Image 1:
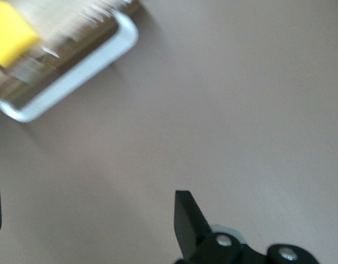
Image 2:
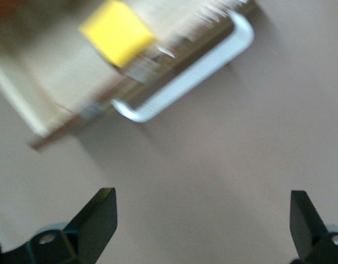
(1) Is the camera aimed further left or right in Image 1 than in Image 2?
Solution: right
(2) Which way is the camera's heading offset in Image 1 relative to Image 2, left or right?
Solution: right
